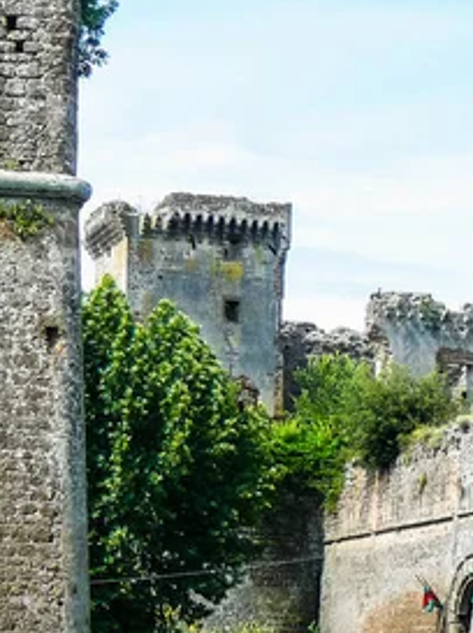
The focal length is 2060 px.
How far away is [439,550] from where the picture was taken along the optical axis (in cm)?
3859

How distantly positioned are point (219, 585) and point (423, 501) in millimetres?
7347

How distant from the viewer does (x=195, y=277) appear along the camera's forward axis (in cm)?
5785

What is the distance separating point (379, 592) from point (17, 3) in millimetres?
24319

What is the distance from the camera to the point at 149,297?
57.2 m

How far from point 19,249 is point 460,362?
40049 mm

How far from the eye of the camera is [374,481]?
4260cm

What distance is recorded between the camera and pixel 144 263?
189 ft

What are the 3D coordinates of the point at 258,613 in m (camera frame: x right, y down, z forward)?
(0.50, 6.63, 45.87)

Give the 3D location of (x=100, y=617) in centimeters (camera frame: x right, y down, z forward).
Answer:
(-207, 459, 3126)

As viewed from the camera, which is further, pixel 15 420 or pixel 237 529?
pixel 237 529

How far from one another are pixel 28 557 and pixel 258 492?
17.6 m

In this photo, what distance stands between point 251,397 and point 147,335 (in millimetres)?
19814

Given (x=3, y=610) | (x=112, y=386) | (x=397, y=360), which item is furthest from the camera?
(x=397, y=360)

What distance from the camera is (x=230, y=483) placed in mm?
35014

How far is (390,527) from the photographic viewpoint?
41.3 m

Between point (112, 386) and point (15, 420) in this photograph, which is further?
point (112, 386)

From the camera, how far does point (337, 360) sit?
2238 inches

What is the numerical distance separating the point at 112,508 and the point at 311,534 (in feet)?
47.0

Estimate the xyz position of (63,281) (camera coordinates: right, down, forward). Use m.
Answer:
(-1.59, -0.32, 19.07)

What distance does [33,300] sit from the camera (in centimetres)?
1888

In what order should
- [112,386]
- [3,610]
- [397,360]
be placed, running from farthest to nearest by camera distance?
[397,360] → [112,386] → [3,610]
